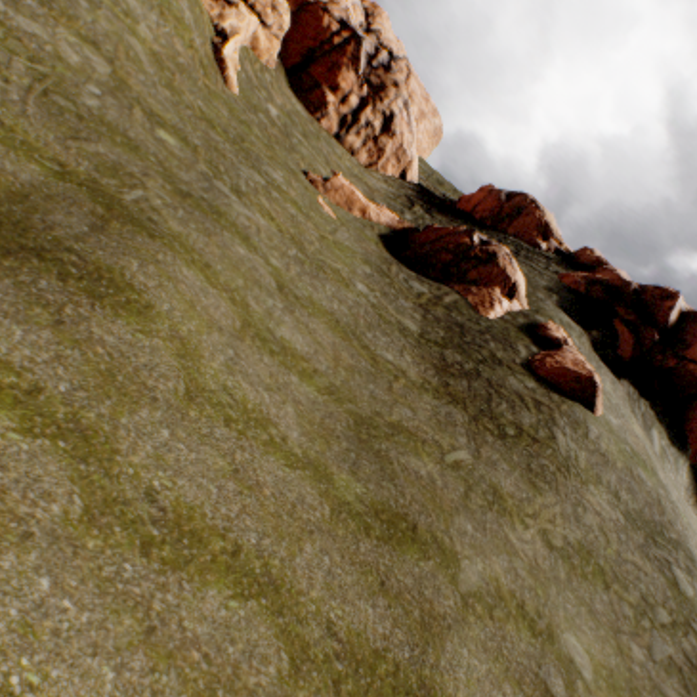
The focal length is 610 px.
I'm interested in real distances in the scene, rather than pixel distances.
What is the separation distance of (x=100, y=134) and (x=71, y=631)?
474 inches

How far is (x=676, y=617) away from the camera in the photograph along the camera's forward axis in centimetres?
1528

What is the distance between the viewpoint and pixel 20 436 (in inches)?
273

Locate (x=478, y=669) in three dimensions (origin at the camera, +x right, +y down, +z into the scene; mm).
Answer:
(2206, 5464, 9519)

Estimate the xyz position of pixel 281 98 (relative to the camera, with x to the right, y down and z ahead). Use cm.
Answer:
(-282, -1146, 3169)

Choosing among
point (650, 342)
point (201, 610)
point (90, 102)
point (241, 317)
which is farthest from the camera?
point (650, 342)

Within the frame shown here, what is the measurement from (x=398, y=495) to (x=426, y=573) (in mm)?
1765

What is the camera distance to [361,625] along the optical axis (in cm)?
862

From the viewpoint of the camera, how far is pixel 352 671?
7.86 meters

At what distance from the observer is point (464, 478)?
13900 mm

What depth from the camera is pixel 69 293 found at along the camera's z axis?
30.7ft

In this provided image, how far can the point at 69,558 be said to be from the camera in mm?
6262

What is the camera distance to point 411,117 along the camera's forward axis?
3839 centimetres

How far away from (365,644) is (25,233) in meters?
7.80

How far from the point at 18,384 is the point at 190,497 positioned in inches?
91.1

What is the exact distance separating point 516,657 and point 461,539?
8.32 ft

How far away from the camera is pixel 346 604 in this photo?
873 centimetres

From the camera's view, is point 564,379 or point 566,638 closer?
point 566,638

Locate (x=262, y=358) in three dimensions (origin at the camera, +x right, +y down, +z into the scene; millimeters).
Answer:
(-1598, 275, 12435)

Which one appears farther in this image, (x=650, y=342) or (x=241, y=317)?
(x=650, y=342)

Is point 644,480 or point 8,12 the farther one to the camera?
point 644,480

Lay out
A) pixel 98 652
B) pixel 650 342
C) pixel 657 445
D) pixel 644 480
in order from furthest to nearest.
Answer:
pixel 650 342 → pixel 657 445 → pixel 644 480 → pixel 98 652

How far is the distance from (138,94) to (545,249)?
2483 centimetres
